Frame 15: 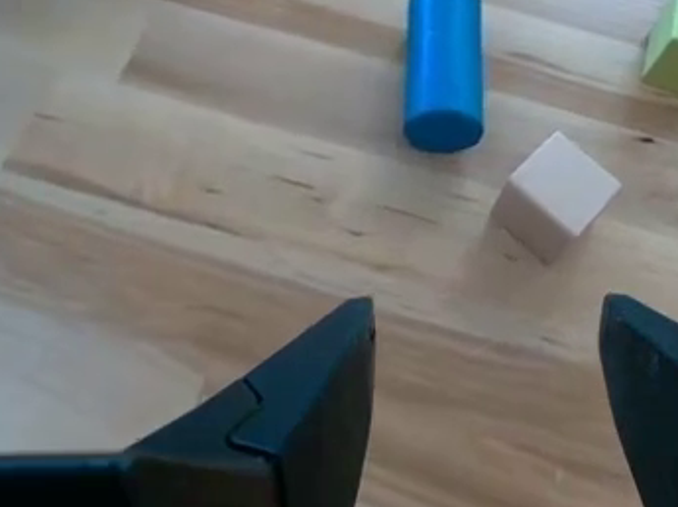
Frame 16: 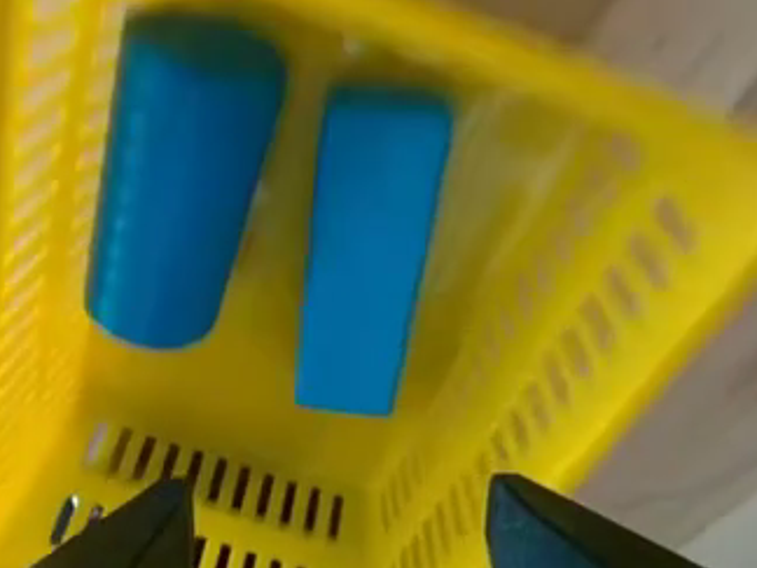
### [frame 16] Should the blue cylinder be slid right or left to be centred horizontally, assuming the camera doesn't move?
Right

